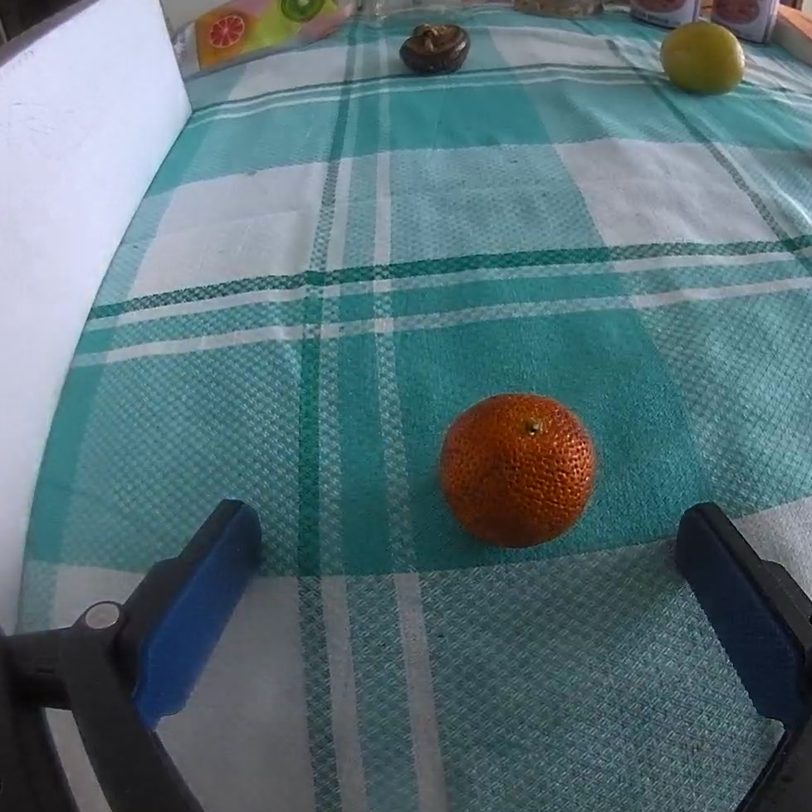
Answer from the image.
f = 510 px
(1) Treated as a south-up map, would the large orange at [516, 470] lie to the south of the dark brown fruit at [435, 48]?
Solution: no
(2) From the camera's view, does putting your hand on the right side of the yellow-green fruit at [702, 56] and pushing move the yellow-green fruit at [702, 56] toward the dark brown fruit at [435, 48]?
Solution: yes
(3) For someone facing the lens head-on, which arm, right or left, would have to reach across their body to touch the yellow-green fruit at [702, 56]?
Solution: right
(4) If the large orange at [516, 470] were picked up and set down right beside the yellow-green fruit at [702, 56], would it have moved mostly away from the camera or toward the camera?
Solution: away from the camera
